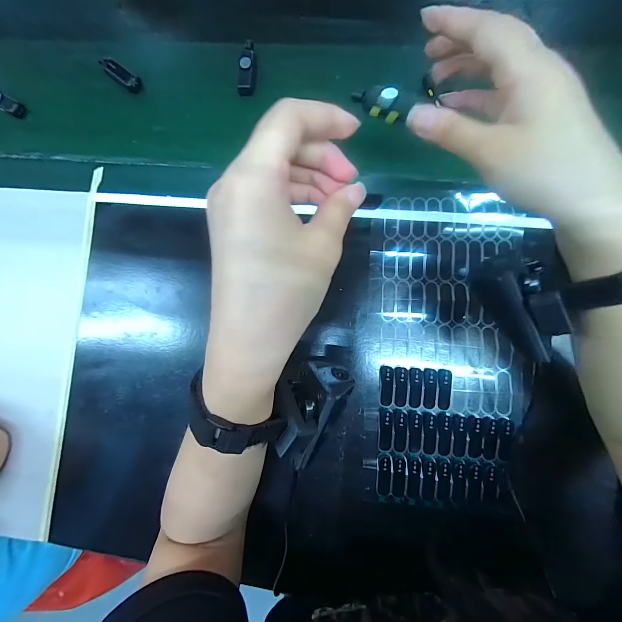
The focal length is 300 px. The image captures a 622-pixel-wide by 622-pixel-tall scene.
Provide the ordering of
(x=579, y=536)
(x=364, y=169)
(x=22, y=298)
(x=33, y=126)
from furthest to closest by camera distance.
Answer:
(x=22, y=298), (x=33, y=126), (x=364, y=169), (x=579, y=536)

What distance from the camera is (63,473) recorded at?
322 millimetres

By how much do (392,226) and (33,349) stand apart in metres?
0.54

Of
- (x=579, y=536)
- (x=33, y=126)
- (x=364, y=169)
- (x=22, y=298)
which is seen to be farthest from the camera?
(x=22, y=298)

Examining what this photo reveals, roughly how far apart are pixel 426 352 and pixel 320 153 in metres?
0.21

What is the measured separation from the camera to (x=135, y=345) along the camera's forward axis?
31.7 cm

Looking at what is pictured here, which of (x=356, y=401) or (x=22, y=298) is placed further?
(x=22, y=298)

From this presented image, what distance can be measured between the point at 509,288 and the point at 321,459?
21.4cm

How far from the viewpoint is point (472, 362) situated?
281mm

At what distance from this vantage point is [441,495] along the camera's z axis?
272 millimetres

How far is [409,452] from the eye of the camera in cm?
27.7

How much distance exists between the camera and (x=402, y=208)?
296 mm

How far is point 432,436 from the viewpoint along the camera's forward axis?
276mm

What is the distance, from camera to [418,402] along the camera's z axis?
0.922 ft

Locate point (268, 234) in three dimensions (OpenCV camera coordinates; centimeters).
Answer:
(-1.6, -3.0, 11.6)

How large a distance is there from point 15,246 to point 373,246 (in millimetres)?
498

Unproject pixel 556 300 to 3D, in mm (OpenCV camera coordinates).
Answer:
(133, -6, 164)

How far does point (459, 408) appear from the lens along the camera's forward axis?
0.914ft

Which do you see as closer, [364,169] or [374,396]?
[374,396]

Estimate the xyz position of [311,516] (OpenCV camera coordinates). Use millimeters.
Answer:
(0, 189, 277)

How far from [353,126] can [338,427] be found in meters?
0.24

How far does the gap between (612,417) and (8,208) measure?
0.70m
